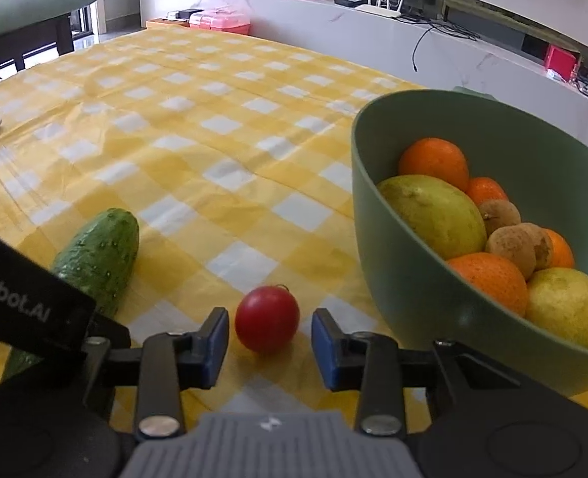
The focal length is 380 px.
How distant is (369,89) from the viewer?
42.0 cm

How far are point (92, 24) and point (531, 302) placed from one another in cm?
297.5

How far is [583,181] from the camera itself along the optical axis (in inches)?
7.84

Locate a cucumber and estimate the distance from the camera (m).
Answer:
(99, 258), 0.158 m

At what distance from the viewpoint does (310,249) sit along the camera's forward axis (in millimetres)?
217

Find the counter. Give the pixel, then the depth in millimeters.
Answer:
[227,149], 287 millimeters

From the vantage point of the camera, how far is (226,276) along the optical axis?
197mm

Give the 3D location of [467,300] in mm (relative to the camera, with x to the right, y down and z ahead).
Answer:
(51, 18, 102)

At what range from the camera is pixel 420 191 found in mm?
167

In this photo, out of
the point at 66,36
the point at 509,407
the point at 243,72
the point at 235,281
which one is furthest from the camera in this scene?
the point at 66,36

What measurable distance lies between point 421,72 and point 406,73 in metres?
0.072

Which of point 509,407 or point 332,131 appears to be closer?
point 509,407

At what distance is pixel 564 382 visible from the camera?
0.098 m

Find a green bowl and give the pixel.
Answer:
(404, 271)

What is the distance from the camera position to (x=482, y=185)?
0.211m

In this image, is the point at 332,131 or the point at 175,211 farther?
the point at 332,131

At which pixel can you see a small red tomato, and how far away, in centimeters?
(267,317), 15.3 centimeters

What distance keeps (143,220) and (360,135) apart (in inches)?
5.46

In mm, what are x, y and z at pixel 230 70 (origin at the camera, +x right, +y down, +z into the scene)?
(-76, -207, 428)

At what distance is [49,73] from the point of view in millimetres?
418
